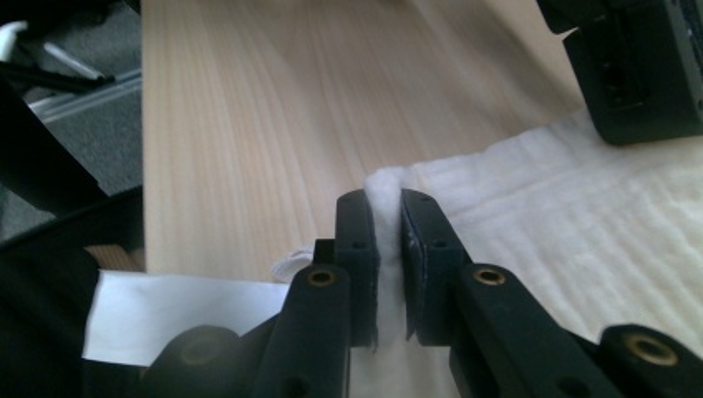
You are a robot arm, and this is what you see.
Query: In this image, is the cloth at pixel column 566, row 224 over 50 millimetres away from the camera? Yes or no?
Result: Yes.
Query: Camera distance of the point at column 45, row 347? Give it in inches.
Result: 7.0 inches.
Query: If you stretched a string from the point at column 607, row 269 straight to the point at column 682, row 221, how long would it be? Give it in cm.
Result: 3.0 centimetres.
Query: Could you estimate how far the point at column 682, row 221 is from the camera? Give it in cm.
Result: 11.2 centimetres.
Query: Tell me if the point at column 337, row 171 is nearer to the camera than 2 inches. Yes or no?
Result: No.
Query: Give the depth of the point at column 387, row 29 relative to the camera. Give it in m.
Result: 0.169 metres.
